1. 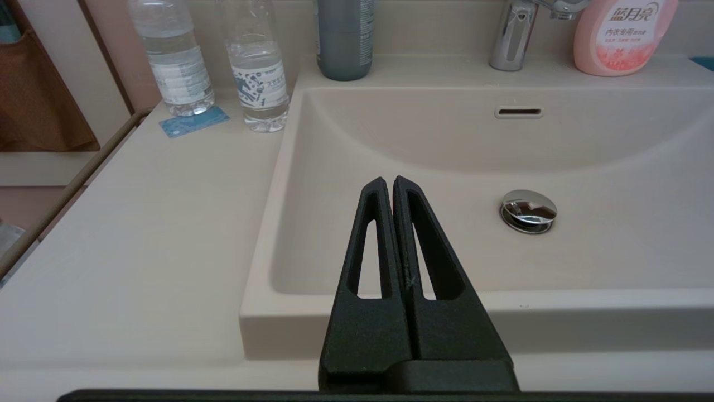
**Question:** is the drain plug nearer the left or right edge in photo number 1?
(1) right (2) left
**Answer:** 1

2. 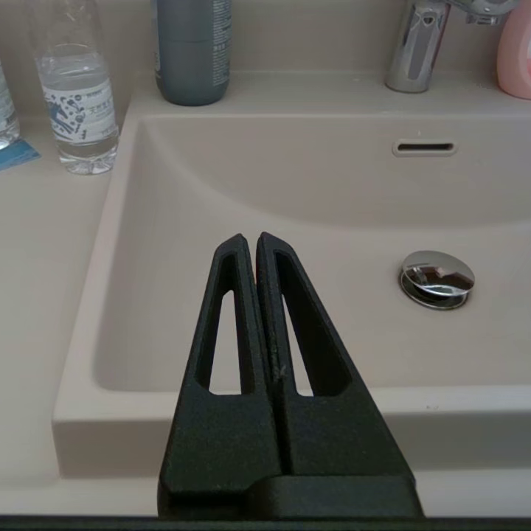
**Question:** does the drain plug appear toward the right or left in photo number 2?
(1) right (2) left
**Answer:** 1

